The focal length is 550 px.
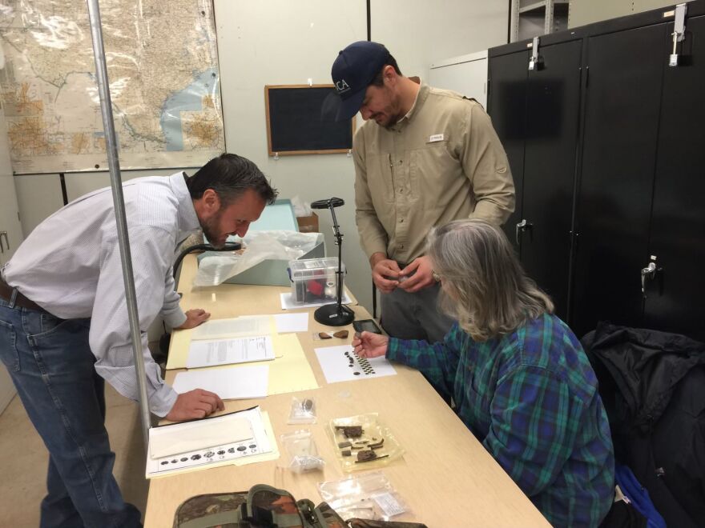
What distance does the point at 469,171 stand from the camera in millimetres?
1848

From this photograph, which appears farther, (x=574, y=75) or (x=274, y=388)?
(x=574, y=75)

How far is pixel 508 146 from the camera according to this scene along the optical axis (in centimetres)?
286

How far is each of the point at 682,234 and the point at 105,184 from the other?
9.81 feet

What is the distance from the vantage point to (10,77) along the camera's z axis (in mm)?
3062

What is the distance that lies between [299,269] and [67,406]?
0.92 metres

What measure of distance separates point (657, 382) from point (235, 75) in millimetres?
2821

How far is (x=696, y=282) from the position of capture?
1.86m

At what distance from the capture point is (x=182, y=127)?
3.30m

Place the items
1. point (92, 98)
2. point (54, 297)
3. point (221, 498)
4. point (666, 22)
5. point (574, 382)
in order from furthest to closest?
point (92, 98), point (666, 22), point (54, 297), point (574, 382), point (221, 498)

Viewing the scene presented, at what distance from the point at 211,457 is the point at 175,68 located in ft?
8.79

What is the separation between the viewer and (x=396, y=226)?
6.41 ft

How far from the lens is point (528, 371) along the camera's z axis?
113 centimetres

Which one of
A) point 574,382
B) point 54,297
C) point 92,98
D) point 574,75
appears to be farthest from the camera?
point 92,98

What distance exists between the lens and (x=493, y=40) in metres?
3.56

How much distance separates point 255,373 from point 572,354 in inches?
32.7

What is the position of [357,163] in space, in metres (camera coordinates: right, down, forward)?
(0.02, -0.38, 2.07)

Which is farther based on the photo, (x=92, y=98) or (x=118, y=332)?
(x=92, y=98)

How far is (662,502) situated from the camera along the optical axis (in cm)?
137

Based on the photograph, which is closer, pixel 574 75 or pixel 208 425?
pixel 208 425

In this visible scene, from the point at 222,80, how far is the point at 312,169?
2.46 feet

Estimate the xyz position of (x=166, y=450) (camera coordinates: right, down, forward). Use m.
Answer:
(-0.39, 0.39, 1.17)

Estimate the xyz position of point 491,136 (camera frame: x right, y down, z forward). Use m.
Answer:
(0.46, -0.42, 1.81)
